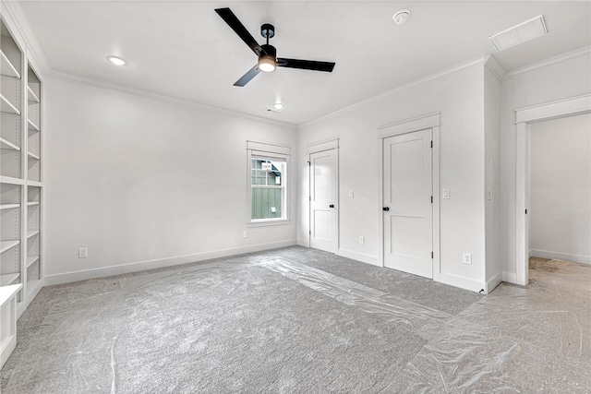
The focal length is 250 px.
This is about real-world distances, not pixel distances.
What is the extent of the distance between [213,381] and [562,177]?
5.95 meters

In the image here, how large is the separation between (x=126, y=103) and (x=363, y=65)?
3.32 metres

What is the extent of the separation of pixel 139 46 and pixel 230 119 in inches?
80.0

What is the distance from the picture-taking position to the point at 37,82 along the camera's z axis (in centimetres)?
301

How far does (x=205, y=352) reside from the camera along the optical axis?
5.91 ft

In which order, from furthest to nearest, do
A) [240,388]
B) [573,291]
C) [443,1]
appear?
[573,291] → [443,1] → [240,388]

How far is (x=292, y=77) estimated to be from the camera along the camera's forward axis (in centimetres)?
327

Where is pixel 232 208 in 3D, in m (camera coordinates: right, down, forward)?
(-1.17, 0.22, 4.61)

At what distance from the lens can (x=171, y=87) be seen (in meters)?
3.58

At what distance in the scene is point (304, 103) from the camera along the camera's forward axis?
4203mm

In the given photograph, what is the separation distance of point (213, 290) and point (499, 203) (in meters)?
3.70

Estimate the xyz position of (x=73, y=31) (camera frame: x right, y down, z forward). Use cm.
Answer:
(-212, -158, 238)

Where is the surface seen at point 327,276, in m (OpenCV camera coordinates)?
(0.44, 1.10, 3.44)

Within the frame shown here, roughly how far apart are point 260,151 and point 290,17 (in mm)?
2947

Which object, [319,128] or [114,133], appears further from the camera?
[319,128]

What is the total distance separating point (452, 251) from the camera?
3104mm

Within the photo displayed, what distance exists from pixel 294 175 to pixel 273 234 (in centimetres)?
135

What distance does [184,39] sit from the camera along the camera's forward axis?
2482mm

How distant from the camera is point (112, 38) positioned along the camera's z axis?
97.3 inches

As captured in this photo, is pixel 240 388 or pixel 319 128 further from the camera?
pixel 319 128

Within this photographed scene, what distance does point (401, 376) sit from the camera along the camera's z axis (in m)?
1.56

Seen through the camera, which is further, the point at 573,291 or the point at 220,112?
the point at 220,112

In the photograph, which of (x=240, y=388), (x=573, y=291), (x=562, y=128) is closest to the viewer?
(x=240, y=388)
